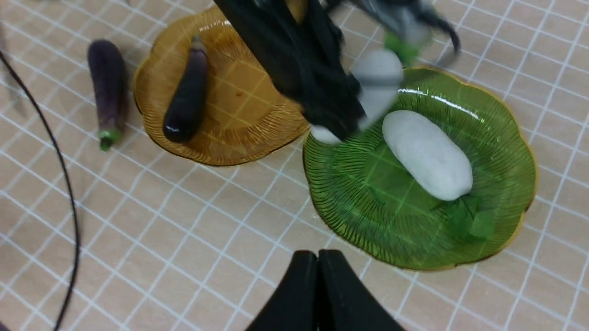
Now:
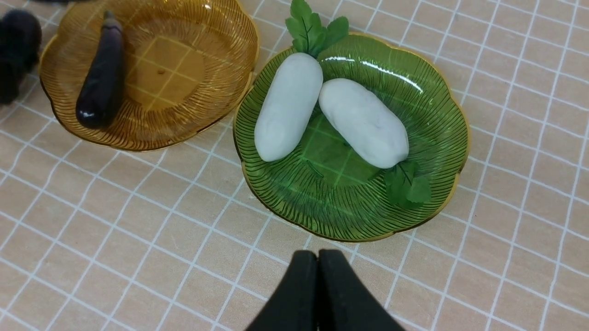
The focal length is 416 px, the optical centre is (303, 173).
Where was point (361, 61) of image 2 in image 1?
[430, 94]
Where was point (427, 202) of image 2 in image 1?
[490, 238]
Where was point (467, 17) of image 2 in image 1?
[540, 56]
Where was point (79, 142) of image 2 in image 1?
[163, 153]
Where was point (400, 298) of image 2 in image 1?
[459, 330]
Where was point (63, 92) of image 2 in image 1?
[151, 107]
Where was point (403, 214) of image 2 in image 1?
[465, 248]
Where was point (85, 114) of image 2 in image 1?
[171, 129]
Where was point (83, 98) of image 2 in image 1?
[170, 114]
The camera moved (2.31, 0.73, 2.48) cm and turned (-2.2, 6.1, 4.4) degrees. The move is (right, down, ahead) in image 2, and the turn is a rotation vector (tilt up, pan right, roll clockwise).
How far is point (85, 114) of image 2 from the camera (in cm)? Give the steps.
In image 1: (171, 129)
Lens distortion: small
Corrected for the turn = (171, 129) rotated by (2.2, -6.1, -4.4) degrees = (116, 123)
Parallax in x = 116 − 85 = 31 px
Pixels from centre = 116 − 303 = -187 px
Depth = (focal length × move right − pixels from centre × move ahead) ÷ parallax = (416 × 2.31 − (-187) × 2.48) ÷ 31 = (960.96 − (-463.76)) ÷ 31 = 1424.72 ÷ 31 = 46.0 cm
